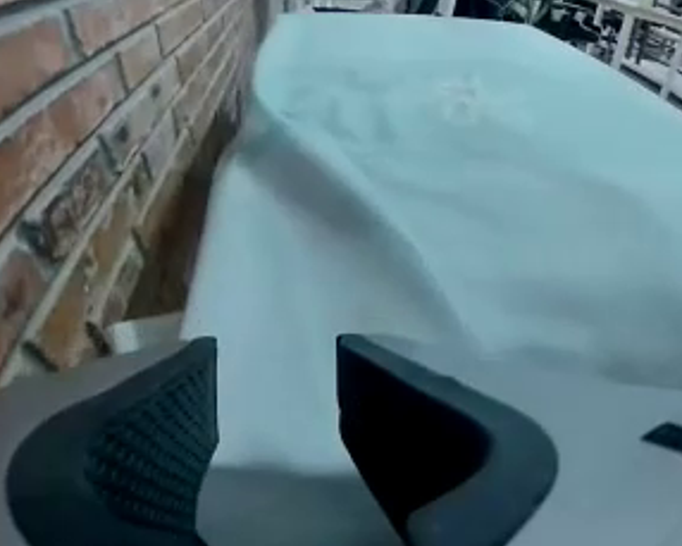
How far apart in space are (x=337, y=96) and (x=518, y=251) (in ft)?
0.732

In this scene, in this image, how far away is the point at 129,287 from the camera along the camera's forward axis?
337 mm

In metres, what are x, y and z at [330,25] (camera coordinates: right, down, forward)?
(-0.005, -0.438, 0.543)

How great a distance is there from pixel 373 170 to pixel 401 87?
0.171 m

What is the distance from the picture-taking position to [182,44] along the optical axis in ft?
1.360

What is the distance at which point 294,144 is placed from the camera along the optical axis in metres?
0.257

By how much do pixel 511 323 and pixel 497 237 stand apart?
60mm

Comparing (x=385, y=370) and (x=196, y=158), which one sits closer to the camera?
(x=385, y=370)

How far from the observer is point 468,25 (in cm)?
61.2

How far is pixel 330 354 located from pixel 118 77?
309 millimetres

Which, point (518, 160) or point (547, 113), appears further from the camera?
point (547, 113)

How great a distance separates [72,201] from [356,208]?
21.1cm

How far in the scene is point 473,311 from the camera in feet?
0.611

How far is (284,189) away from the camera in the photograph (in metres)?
0.226

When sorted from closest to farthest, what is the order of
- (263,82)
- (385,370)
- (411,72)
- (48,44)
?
1. (385,370)
2. (48,44)
3. (263,82)
4. (411,72)

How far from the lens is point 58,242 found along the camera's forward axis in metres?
0.212

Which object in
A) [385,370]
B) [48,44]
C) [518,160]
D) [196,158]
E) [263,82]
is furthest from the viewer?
[196,158]

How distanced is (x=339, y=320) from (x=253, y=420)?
0.059m

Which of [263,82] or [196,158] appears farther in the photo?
[196,158]

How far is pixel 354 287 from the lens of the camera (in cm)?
18.7

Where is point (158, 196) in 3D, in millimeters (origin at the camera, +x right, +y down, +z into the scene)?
(-220, -85, 392)

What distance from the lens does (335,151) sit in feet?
0.851

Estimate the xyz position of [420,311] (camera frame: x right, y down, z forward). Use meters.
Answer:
(0.039, 0.019, 0.184)
